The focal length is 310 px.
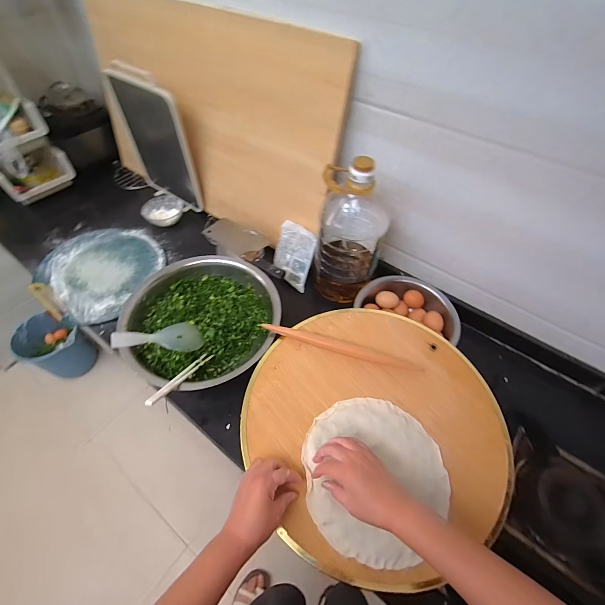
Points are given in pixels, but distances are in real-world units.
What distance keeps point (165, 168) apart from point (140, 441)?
1.153 meters

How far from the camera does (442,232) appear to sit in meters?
0.740

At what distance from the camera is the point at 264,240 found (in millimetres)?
862

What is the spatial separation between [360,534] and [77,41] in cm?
157.2

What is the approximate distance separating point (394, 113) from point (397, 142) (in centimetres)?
5.4

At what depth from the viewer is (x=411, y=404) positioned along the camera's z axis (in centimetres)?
57.4

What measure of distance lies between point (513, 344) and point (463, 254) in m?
0.254

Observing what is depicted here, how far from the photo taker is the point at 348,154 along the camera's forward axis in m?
0.714

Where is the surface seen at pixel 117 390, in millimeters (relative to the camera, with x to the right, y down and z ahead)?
(-877, 416, 1462)

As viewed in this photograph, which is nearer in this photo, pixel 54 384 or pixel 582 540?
pixel 582 540

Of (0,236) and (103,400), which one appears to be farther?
(103,400)

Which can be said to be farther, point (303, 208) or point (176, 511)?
point (176, 511)

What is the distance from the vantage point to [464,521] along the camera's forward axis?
0.466 m

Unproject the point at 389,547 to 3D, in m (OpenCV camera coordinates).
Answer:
(0.123, 0.347, 0.443)

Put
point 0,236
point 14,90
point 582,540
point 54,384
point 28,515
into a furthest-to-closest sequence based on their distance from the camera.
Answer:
point 54,384, point 28,515, point 0,236, point 14,90, point 582,540

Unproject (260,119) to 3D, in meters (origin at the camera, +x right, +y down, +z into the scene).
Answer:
(-0.102, -0.438, 0.748)

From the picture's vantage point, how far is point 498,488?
49.4 centimetres

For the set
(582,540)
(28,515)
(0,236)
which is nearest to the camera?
(582,540)

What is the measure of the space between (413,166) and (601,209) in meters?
0.329

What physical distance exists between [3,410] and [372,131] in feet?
6.384

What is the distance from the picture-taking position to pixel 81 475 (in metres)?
1.318

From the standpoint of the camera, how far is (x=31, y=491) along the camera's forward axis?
1.270 metres

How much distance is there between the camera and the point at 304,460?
508 millimetres
